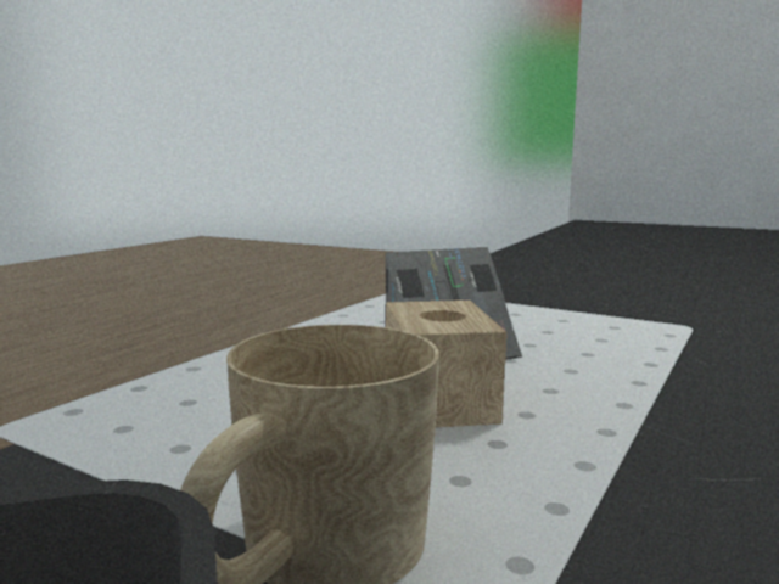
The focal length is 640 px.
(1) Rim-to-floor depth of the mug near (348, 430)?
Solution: ~0.07 metres
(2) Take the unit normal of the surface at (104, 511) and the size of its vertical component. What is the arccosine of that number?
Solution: ~90°
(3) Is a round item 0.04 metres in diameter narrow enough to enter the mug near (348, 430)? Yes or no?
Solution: yes
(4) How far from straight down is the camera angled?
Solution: ~78°
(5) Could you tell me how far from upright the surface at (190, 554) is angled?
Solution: ~90°
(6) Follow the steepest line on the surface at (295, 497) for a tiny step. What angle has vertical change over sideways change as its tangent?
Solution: ~87°
